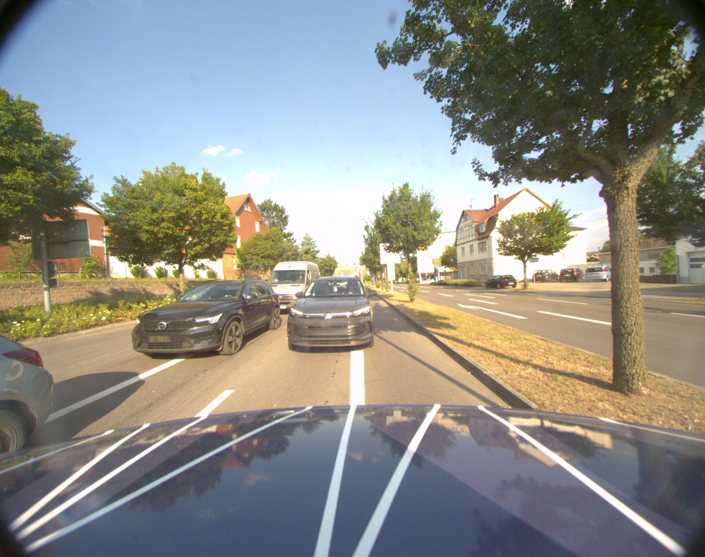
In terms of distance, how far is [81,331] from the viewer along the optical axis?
8.38 metres

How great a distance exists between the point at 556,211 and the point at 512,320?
17.4 m

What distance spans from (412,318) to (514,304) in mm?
7963

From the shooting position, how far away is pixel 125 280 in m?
21.1

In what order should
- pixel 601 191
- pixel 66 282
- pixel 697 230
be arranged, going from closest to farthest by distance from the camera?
pixel 601 191
pixel 697 230
pixel 66 282

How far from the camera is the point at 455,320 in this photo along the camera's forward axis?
8.42m

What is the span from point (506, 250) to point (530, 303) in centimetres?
1268

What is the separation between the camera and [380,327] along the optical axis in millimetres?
8501

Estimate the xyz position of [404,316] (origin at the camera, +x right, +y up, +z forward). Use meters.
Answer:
(1.96, -1.37, 9.67)

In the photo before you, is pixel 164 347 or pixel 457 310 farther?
pixel 457 310

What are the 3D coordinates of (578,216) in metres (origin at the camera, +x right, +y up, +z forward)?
(17.62, 5.05, 19.45)

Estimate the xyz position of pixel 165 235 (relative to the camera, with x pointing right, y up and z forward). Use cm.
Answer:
(-1163, 280, 1526)

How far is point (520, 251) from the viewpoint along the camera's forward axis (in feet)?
72.8

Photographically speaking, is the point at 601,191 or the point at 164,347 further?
the point at 164,347

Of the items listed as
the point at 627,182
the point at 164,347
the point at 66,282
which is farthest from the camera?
the point at 66,282

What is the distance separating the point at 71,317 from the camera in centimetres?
923

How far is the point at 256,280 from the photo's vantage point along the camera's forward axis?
111 ft

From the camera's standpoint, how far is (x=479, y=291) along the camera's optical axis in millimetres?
24190

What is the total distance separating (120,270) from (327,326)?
86.5 ft

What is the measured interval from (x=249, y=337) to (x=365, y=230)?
1894cm

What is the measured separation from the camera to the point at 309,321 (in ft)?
15.5

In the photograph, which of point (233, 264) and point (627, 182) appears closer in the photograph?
point (627, 182)

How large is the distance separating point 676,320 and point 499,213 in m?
27.4
